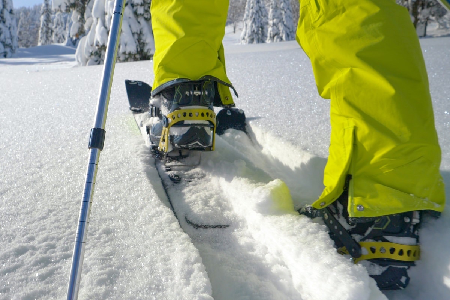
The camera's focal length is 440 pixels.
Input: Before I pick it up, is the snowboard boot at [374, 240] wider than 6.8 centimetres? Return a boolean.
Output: true
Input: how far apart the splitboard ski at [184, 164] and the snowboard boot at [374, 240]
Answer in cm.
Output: 49.7 centimetres
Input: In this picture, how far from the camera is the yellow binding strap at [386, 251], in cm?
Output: 73.9 centimetres
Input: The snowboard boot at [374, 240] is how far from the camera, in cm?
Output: 75.2 centimetres
